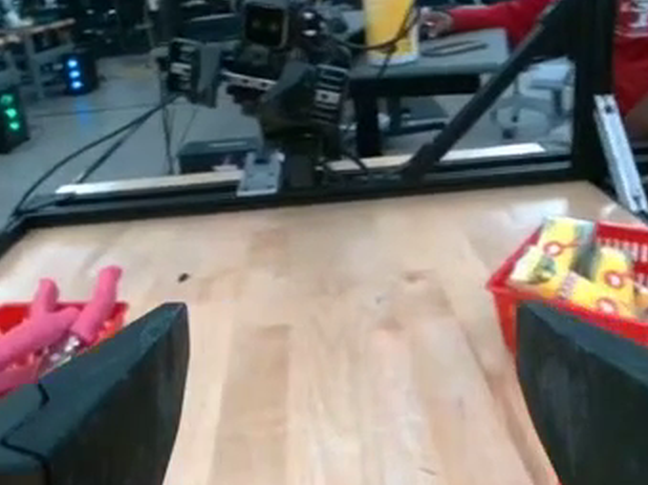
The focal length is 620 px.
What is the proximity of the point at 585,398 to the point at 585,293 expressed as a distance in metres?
0.368

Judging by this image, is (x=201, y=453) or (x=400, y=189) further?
(x=400, y=189)

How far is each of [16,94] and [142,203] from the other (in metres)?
4.304

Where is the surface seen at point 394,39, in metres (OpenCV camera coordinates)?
(0.134, -0.389, 1.174)

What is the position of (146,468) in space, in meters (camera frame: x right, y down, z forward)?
(-0.025, 0.031, 0.086)

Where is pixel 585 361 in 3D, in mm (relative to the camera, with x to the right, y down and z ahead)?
(35, 16, 87)

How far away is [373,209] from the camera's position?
2.451 feet

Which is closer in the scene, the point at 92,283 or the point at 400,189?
the point at 92,283

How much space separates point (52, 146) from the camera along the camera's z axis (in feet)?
14.742

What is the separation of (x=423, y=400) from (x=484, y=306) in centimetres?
13.3

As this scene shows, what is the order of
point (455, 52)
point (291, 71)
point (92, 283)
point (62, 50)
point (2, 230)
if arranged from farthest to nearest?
1. point (62, 50)
2. point (455, 52)
3. point (2, 230)
4. point (92, 283)
5. point (291, 71)

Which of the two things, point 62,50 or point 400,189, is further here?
point 62,50

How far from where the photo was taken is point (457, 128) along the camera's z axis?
0.757 m

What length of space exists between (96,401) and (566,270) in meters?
0.428

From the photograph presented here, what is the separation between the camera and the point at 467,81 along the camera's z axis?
1219 mm

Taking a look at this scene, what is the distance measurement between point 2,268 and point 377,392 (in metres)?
0.476

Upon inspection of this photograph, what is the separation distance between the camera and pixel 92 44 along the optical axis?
497.8 centimetres

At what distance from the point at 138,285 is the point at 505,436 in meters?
0.380

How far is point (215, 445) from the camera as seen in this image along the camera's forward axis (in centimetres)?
39.9

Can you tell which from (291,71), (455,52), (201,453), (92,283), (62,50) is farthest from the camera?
(62,50)

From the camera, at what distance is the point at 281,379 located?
46.0 cm

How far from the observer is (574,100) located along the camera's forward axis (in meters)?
0.749

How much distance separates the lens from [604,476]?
8.4 centimetres
